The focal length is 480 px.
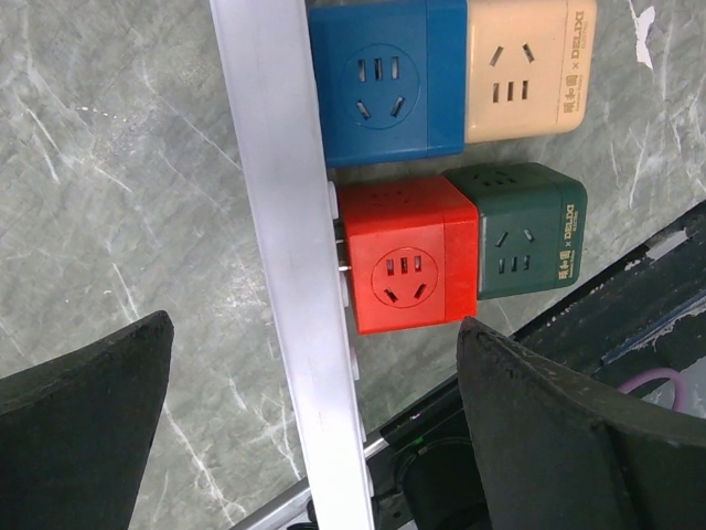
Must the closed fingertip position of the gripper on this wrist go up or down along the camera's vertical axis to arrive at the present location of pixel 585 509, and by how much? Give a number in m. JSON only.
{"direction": "down", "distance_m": 0.019}

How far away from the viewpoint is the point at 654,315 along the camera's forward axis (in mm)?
349

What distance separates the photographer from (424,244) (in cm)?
21.4

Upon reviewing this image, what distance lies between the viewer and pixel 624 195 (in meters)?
0.306

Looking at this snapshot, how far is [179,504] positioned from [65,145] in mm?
251

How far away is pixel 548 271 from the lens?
0.240m

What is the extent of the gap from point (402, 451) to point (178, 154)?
0.249 m

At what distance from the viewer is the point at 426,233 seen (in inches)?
8.32

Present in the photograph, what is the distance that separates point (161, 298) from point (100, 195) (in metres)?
0.065

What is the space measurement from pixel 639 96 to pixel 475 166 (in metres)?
0.104

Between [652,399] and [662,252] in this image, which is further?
[652,399]

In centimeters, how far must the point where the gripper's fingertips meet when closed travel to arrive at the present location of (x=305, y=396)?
7.9

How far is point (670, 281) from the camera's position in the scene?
34.0 centimetres

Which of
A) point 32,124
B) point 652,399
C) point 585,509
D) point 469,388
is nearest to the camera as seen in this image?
point 585,509

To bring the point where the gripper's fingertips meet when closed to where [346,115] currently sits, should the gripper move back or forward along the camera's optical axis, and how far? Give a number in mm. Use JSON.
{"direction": "forward", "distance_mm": 37}

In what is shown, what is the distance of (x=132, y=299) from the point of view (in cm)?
26.2

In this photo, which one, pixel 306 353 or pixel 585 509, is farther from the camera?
pixel 306 353

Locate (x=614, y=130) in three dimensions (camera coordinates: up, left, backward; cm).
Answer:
(7.9, -15.5, -28.6)

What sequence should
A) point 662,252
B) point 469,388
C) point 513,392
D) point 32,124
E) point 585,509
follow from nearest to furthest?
point 585,509
point 513,392
point 469,388
point 32,124
point 662,252

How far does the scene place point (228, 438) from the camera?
12.44 inches

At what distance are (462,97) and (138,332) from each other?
5.74 inches

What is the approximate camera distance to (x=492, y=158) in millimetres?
276

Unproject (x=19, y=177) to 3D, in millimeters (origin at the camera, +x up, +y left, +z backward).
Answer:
(43, 163, -224)

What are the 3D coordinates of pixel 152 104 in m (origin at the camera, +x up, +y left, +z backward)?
(0.077, 0.097, -0.225)

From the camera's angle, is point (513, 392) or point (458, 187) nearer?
point (513, 392)

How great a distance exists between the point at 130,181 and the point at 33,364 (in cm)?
12.5

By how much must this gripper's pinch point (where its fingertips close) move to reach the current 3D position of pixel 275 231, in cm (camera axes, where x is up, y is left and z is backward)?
(3.1, 1.8, -3.2)
